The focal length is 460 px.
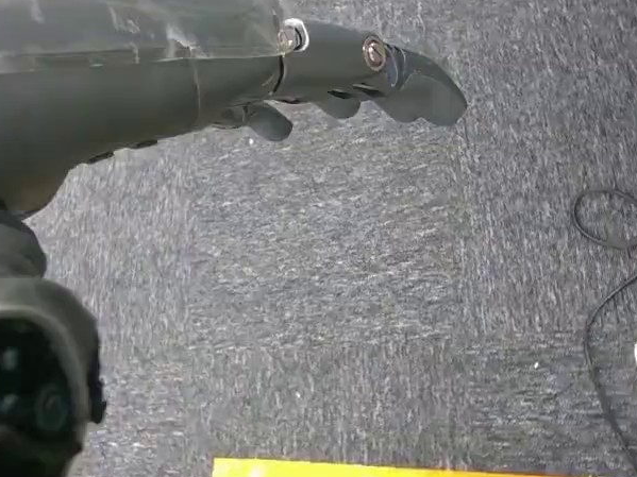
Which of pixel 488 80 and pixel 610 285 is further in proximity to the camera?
pixel 488 80

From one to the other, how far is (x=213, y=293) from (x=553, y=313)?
1.637 feet

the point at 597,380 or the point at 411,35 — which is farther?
the point at 411,35

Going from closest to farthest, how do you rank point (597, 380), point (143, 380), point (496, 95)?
point (597, 380) < point (496, 95) < point (143, 380)

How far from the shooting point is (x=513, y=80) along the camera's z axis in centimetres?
59.1

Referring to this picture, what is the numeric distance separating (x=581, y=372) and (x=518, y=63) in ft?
1.33

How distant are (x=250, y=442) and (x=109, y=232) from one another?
0.50 m

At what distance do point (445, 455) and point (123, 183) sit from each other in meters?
0.75

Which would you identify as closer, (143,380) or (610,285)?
(610,285)

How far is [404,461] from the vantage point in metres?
0.53

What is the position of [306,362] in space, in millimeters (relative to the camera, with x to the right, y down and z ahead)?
(-15, 172, 629)

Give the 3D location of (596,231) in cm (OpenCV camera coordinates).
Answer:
(32.0, -0.9, 49.6)

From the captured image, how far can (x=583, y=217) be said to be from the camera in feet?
1.66

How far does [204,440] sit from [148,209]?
16.66 inches

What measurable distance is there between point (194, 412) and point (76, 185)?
1.874ft

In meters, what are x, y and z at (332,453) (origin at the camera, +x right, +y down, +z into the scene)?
(0.018, 0.274, 0.576)

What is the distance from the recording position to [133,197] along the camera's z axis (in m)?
0.89

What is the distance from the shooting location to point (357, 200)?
2.163 ft

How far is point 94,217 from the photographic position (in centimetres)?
93.5

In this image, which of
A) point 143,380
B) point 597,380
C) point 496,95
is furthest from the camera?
point 143,380

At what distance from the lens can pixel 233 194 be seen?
2.544ft

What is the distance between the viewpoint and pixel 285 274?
68.6 centimetres

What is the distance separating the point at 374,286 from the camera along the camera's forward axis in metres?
0.61
